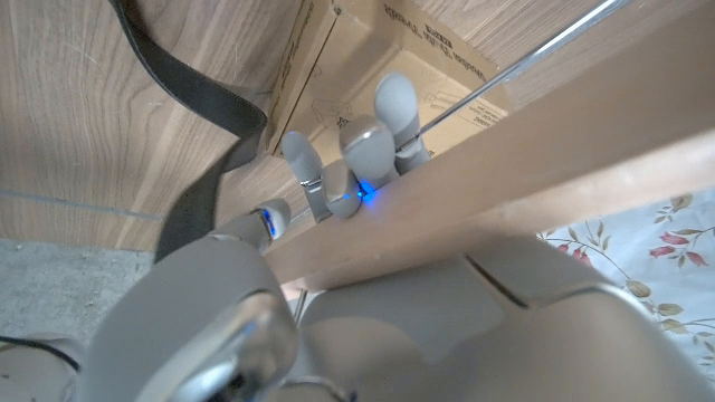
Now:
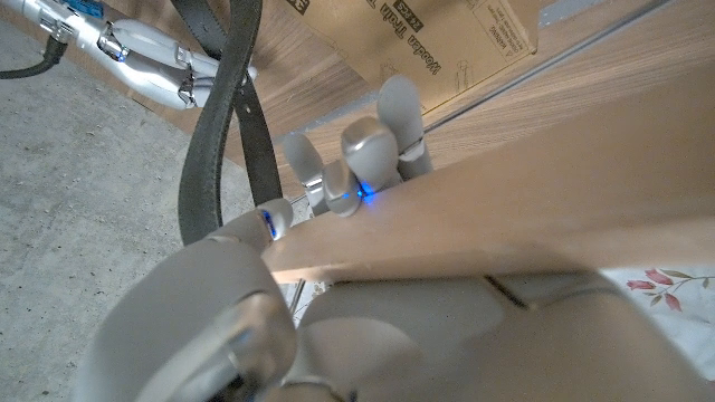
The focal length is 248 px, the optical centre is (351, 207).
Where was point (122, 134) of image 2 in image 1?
[121, 288]
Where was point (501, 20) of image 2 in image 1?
[482, 112]
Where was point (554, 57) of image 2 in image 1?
[519, 97]
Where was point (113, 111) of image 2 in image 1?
[105, 270]
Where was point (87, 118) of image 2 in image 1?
[82, 291]
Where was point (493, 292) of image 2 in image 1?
on the gripper
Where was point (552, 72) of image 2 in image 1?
[520, 106]
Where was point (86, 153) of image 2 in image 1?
[91, 326]
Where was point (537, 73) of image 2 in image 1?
hidden
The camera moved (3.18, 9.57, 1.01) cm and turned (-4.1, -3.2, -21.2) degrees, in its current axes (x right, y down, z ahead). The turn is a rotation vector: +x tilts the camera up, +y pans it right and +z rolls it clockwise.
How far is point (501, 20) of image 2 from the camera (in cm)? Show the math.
In image 1: (482, 112)
Lens distortion: small, but non-square pixels can throw off triangulation
Depth by eye ≈ 20.2 cm
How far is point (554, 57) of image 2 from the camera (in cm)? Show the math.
In image 1: (519, 97)
Lens distortion: small, but non-square pixels can throw off triangulation
Depth by eye ≈ 28.0 cm
